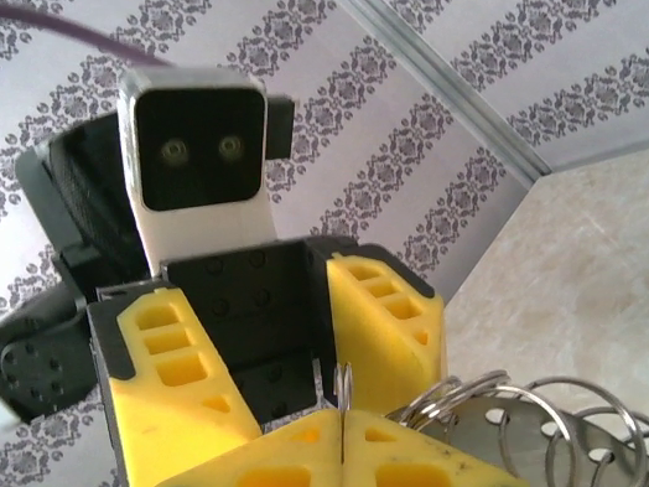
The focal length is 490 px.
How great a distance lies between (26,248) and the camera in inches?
26.84

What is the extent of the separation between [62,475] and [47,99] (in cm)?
52.5

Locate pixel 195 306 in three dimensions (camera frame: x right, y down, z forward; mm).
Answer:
(-44, 22, 169)

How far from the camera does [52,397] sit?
0.821 feet

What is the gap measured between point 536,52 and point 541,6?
0.234 ft

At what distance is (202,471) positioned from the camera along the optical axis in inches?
2.73

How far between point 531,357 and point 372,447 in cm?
48.8

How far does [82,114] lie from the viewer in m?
0.703

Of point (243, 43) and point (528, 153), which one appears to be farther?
point (528, 153)

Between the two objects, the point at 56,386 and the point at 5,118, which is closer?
the point at 56,386

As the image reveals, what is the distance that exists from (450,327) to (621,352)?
0.299 meters

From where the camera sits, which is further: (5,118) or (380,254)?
(5,118)

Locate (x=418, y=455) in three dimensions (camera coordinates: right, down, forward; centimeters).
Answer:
(1.4, 3.2, 7.2)

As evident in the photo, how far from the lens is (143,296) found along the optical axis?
0.146 metres

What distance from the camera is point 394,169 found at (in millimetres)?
808

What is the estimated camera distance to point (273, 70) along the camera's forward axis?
0.768 metres

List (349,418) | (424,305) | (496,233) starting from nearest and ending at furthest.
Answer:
(349,418) < (424,305) < (496,233)

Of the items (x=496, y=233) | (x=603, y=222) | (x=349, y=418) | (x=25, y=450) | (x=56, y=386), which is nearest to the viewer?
(x=349, y=418)

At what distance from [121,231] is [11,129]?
0.586m

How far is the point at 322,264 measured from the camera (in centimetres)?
17.4

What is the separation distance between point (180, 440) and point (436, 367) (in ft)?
0.215

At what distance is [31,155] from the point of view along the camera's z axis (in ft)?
0.755

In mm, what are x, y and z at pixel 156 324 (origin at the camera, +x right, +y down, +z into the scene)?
(-47, 23, 139)
